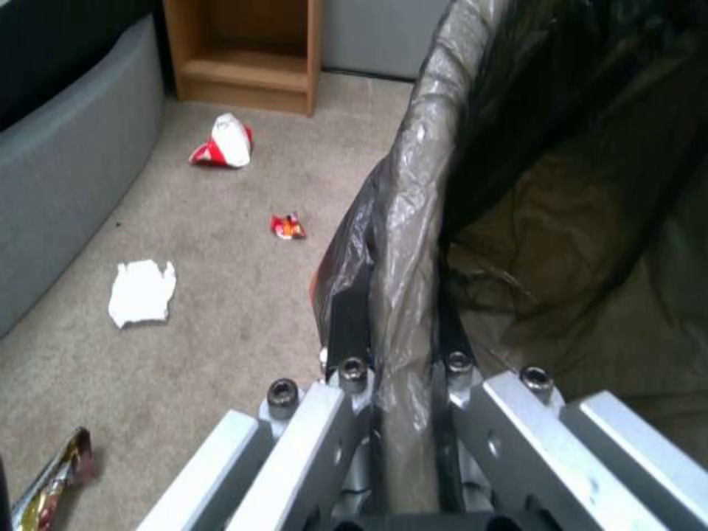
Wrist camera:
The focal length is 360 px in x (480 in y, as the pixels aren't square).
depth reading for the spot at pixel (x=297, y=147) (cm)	93.9
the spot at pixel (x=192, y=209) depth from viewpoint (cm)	74.8
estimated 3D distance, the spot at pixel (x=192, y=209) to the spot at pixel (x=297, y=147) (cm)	30.3
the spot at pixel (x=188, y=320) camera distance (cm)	58.7
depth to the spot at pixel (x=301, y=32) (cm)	119.5
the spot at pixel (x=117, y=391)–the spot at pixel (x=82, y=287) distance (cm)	17.0
